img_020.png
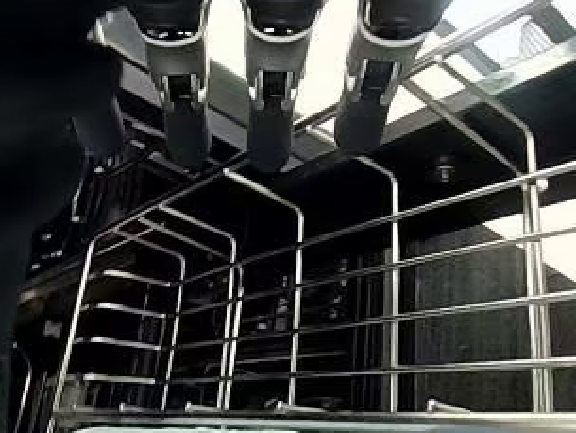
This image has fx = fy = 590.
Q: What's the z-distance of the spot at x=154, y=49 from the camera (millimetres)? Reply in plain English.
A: About 139mm from the camera.
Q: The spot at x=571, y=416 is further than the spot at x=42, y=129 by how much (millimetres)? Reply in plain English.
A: 83mm more distance.
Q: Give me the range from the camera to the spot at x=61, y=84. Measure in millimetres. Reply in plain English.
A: 55mm from the camera.
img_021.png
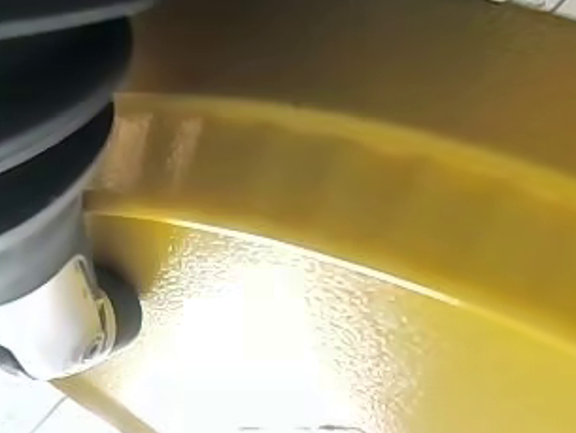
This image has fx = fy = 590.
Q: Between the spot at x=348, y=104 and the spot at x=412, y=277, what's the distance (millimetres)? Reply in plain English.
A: I get 24mm.
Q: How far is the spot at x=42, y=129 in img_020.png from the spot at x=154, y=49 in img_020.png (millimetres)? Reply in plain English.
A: Estimated: 89mm.
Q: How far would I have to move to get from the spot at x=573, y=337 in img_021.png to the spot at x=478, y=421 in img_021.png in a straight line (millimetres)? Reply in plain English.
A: About 74mm, straight-line.
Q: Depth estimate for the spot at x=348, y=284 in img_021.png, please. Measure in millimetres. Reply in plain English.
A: 114mm, roughly.
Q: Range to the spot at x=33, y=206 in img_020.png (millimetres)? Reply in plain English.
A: Looks like 62mm.
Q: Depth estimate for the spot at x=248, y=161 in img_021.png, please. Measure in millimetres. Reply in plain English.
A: Around 83mm.
